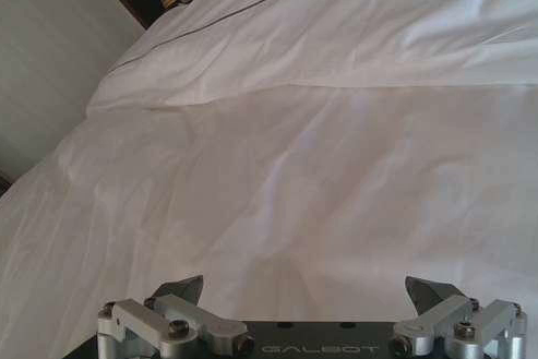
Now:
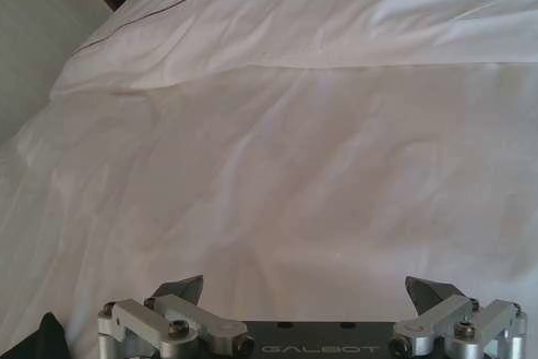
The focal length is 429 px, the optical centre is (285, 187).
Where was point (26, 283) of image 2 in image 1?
[77, 292]
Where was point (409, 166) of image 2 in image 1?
[443, 184]
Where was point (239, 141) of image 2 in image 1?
[276, 158]
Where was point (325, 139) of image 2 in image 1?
[360, 157]
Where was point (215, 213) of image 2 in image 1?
[257, 227]
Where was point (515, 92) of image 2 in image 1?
out of view
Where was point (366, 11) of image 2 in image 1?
[397, 34]
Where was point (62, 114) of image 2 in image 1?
[101, 129]
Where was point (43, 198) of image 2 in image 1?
[88, 211]
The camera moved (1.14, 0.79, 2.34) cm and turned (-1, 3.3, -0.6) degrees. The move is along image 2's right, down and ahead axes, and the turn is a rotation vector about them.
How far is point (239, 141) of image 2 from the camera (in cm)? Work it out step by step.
Same point in image 1: (276, 158)
Lens distortion: small
Without the rotation = (276, 158) rotated by (1, -3.3, 0.6) degrees = (252, 150)
Shift in x = 252 − 239 = 13 px
Pixels from centre = 252 − 285 = -33 px
Depth = (focal length × move right − pixels from centre × move ahead) ÷ shift = (429 × 1.14 − (-33) × 2.34) ÷ 13 = (489.06 − (-77.22)) ÷ 13 = 566.28 ÷ 13 = 43.6 cm
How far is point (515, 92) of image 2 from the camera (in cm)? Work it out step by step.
Same point in image 1: out of view, so can't triangulate
Estimated depth ≈ 27.6 cm
